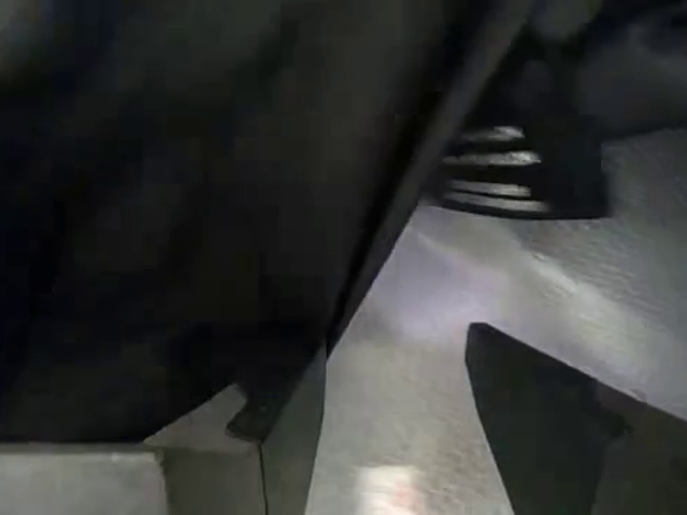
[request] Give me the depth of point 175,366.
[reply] about 116mm
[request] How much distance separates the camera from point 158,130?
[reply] about 116mm
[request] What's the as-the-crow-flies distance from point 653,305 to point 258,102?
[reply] about 122mm
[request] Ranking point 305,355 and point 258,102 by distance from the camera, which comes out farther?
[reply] point 258,102
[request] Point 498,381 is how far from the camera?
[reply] about 87mm
